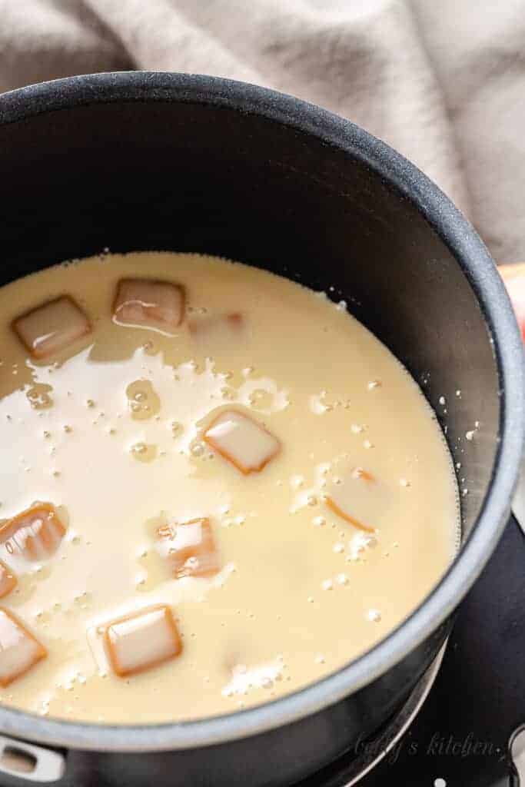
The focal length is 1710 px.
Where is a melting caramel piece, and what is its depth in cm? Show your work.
Pixel: (51, 327)
Edges: (20, 338), (85, 315)
Span in the image = √((85 - 20)² + (338 - 315)²) = 69 px
Physical span ≈ 2.0 cm
Depth = focal length × physical span / span in the image = 1710 × 2.0 / 69 = 49.6 cm
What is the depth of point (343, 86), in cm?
53.3
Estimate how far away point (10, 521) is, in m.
0.455
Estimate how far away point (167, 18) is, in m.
0.527
